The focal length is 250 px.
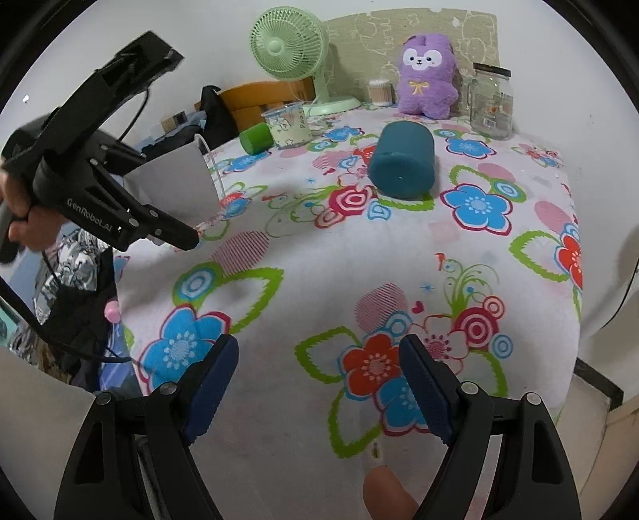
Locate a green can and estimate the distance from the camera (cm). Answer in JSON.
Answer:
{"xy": [255, 138], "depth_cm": 37.9}

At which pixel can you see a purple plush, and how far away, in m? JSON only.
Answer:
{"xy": [427, 76], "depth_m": 0.340}

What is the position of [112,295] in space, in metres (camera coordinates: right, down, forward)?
(-0.763, 0.083, 0.677)

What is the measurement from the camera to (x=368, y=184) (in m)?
0.250

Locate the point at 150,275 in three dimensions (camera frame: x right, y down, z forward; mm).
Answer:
(-189, 3, 231)

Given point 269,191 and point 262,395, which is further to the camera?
point 269,191

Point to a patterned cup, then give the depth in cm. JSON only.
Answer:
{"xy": [288, 128], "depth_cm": 34.8}

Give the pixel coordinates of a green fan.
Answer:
(293, 43)

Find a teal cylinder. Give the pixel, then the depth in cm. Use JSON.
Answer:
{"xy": [401, 159], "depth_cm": 19.1}

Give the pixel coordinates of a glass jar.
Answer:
(491, 104)

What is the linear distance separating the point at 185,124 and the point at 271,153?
1198 mm

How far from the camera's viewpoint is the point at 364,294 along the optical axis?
161 millimetres

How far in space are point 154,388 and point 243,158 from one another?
40.2 cm

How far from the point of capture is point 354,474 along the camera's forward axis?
9.0 centimetres

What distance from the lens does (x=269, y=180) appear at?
0.310m

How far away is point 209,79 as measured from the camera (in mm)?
1040

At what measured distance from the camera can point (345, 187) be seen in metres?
0.255

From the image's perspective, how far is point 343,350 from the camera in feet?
0.455

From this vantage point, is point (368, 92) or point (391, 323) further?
point (368, 92)

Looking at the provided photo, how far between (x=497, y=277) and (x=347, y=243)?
4.80 inches

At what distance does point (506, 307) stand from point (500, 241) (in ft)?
0.216

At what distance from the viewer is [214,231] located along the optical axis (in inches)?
10.03

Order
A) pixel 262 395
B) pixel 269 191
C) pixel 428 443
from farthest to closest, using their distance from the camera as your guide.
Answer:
pixel 269 191 > pixel 262 395 > pixel 428 443
